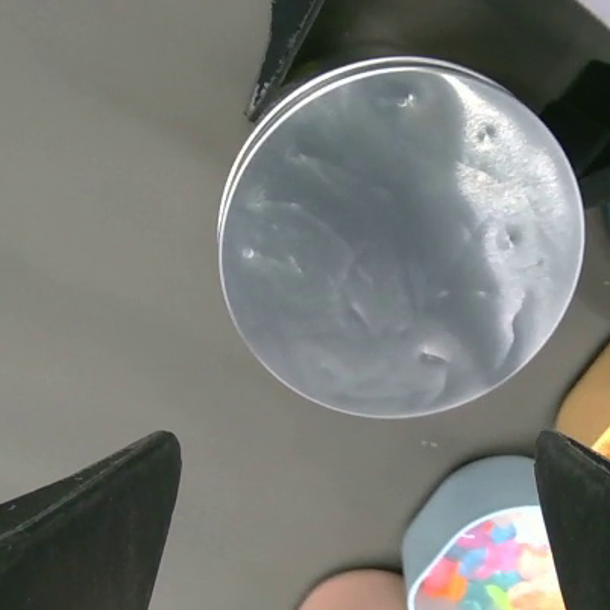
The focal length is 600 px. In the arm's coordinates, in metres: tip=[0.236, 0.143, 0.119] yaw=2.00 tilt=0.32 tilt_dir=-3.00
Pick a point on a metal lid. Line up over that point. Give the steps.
Metal lid: at (402, 213)
Where the gripper would land: (333, 272)
Gap right in the image ≈ 0.011 m
Gap up in the image ≈ 0.056 m
Image right, in the arm's axes = (cos(yaw), sin(yaw)) = (cos(2.00), sin(2.00)) = (-0.416, 0.909)
Image up, in the arm's axes = (-sin(yaw), cos(yaw)) = (-0.909, -0.416)
Move = gap right × image right + gap up × image up = 0.011 × (-0.416, 0.909) + 0.056 × (-0.909, -0.416) = (-0.055, -0.013) m
New position = tip + move = (0.236, 0.143) + (-0.055, -0.013) = (0.181, 0.130) m
Distance to move = √((-0.055)² + (-0.013)²) = 0.057 m
Lined up to begin with (within 0.02 m)? 0.057 ≥ 0.02, so no
